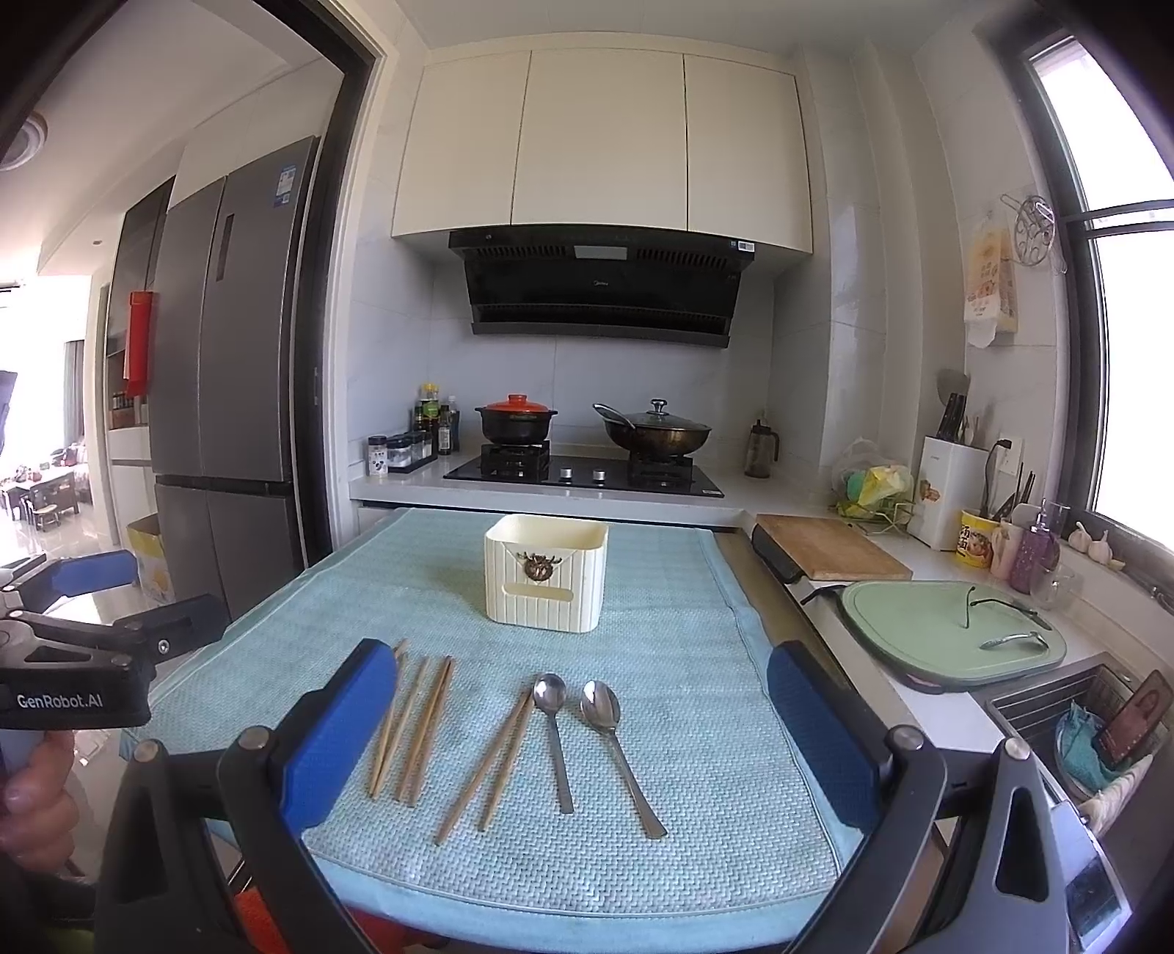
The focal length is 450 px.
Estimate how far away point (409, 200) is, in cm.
106.0
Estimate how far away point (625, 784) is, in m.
0.35
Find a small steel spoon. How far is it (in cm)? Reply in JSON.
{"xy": [601, 707], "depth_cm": 42.9}
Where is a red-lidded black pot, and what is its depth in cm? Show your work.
Position in the image: (511, 422)
Edges: (482, 422), (552, 417)
Apparent size = √((552 - 482)² + (422 - 417)²) = 70 px
Real size ≈ 20.5 cm
Depth = focal length × real size / apparent size = 450 × 20.5 / 70 = 131.8 cm
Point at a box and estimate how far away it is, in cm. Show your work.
Position in the image: (544, 564)
Edges: (485, 567), (604, 578)
Apparent size = √((604 - 485)² + (578 - 567)²) = 120 px
Real size ≈ 15.9 cm
Depth = focal length × real size / apparent size = 450 × 15.9 / 120 = 59.6 cm
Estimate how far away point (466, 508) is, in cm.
108.3
